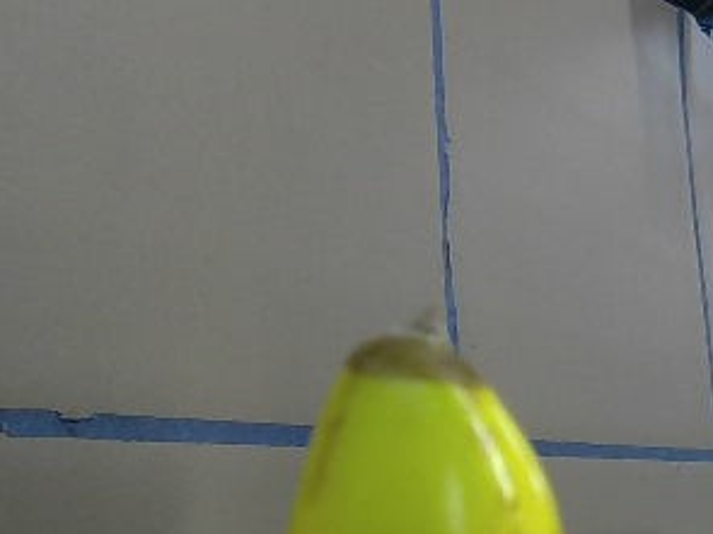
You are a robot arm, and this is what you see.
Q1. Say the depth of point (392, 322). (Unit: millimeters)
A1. 586

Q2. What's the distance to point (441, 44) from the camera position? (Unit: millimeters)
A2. 676

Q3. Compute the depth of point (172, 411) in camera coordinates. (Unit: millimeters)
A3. 455

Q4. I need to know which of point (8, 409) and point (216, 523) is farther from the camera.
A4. point (216, 523)

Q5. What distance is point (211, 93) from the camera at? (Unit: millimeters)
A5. 505

